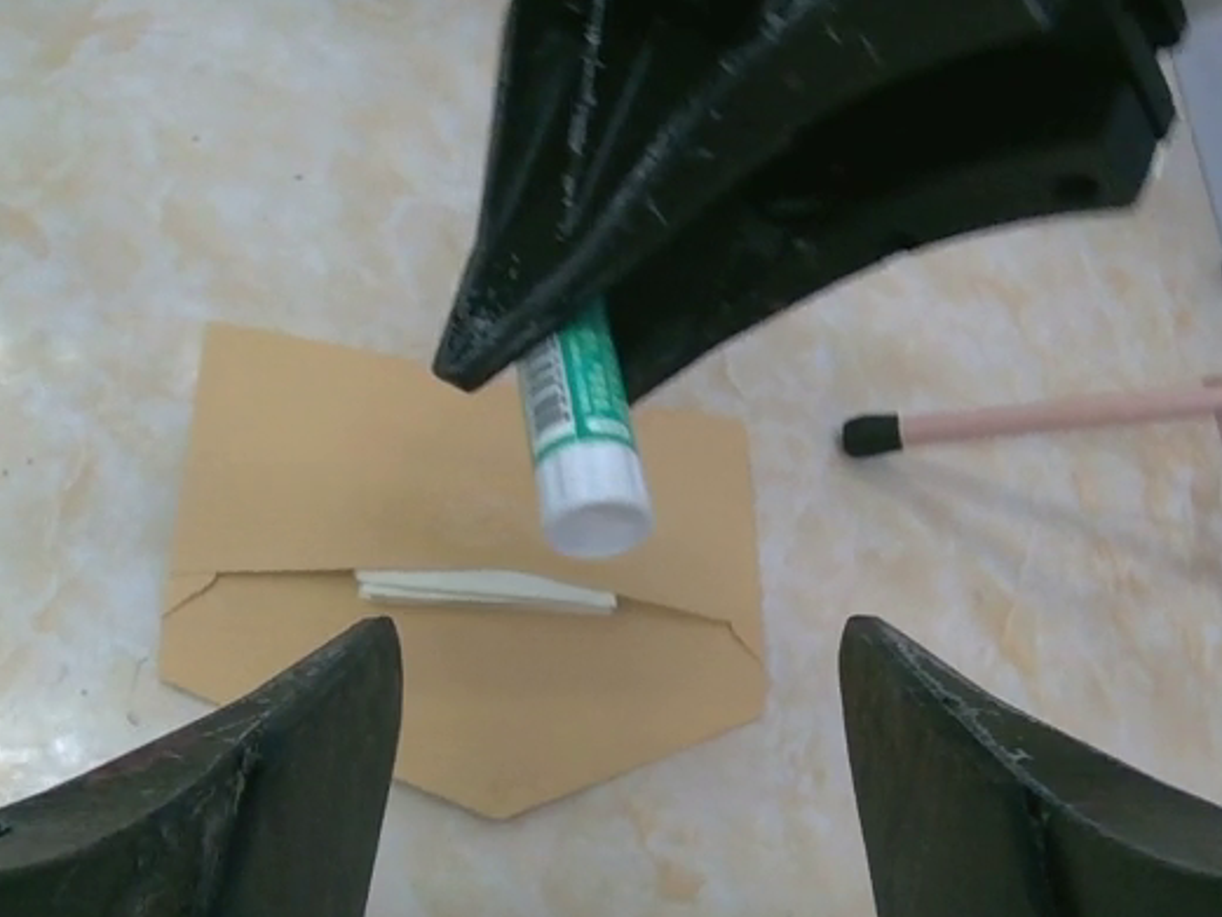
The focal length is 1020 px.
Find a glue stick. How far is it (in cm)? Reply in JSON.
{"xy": [594, 510], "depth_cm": 16.9}
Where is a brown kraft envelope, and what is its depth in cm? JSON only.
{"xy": [352, 465], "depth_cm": 36.2}
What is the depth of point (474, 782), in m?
0.34
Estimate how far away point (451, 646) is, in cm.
35.4
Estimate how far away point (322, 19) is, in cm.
42.7
